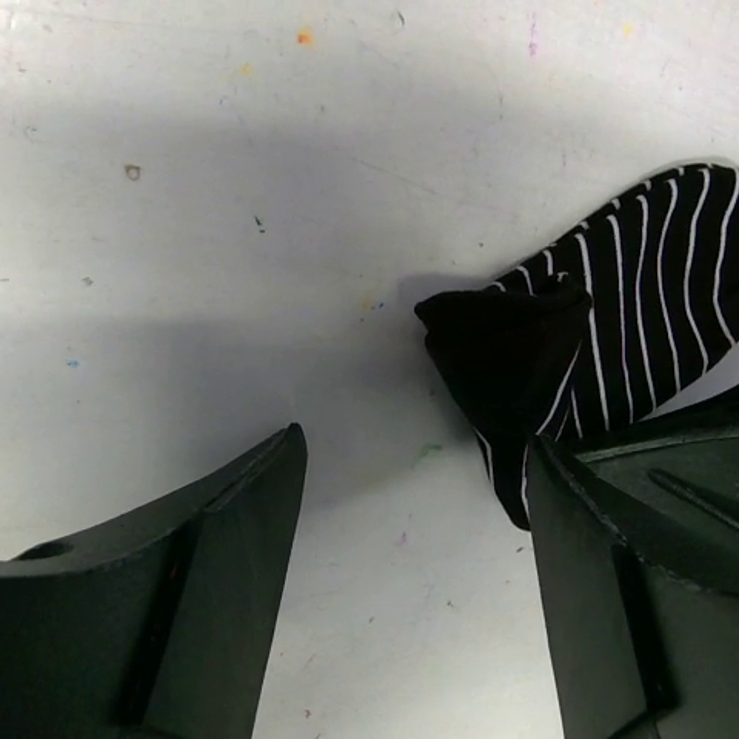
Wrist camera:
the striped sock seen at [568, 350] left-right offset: Right: 4.3 centimetres
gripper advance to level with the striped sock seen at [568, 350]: 3.4 centimetres
